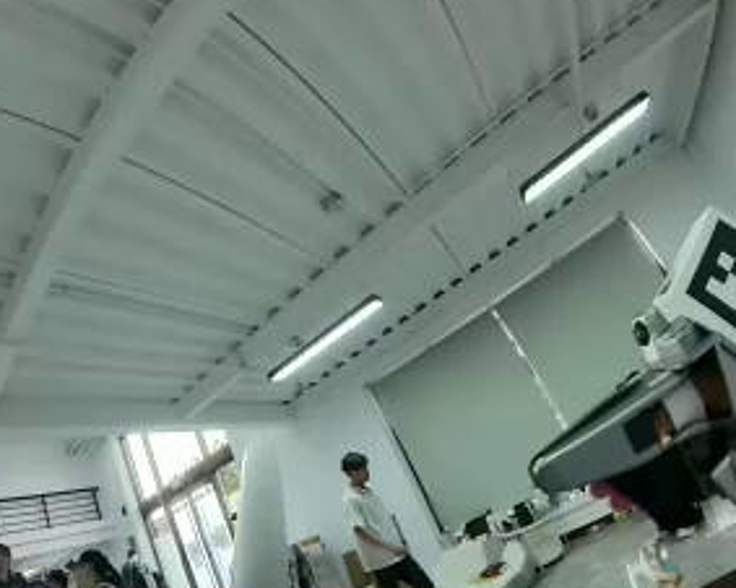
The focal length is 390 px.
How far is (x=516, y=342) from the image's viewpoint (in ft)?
14.983

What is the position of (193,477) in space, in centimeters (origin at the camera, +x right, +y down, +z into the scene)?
(-231.4, 245.2, 457.4)

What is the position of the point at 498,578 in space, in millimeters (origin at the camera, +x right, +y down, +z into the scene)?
(1253, 2279, 2833)

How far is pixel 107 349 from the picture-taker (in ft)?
7.723

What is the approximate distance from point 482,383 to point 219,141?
3824 mm

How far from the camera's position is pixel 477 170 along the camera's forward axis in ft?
9.022

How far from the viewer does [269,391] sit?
4.543 metres

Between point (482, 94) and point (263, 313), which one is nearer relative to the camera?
point (482, 94)

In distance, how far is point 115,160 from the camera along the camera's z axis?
1349mm

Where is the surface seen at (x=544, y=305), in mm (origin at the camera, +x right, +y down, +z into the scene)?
(1975, 69, 4556)

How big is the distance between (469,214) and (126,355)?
3.011 m

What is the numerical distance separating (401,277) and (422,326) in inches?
41.87

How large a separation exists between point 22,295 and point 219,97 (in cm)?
129.1

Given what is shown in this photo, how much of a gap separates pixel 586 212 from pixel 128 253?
14.324 ft

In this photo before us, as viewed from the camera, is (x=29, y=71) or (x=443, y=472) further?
(x=443, y=472)

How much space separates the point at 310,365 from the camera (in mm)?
4514

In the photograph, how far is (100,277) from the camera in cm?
190.1

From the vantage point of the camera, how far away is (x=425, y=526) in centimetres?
415.1

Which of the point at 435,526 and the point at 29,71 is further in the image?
the point at 435,526

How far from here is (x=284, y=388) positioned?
4.702 meters

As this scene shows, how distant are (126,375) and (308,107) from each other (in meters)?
2.375

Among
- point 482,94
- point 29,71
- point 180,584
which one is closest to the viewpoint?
point 29,71

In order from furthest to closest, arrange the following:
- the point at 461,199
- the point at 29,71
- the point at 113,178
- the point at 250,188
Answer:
the point at 461,199, the point at 250,188, the point at 113,178, the point at 29,71
